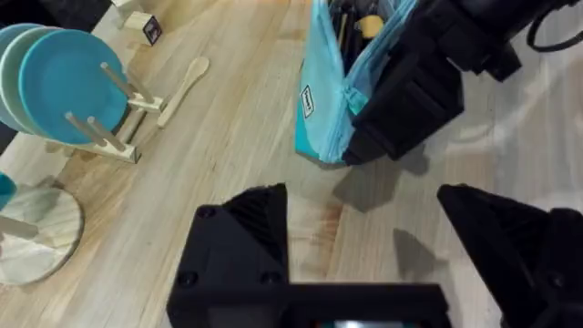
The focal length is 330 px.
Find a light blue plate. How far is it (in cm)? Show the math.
Location: (66, 85)
Edges: (26, 112), (118, 59)
Apparent size = sqrt((118 - 26)^2 + (112 - 59)^2) = 106 px
Actual size: about 10.9 cm
Distance from the camera = focal length * actual size / apparent size = 330 * 10.9 / 106 = 33.9 cm
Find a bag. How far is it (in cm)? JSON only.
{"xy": [334, 89], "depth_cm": 29.5}
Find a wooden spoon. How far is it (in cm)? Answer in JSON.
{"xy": [199, 65], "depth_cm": 43.0}
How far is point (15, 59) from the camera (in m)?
0.297
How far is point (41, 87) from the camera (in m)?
0.309
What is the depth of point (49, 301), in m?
0.319
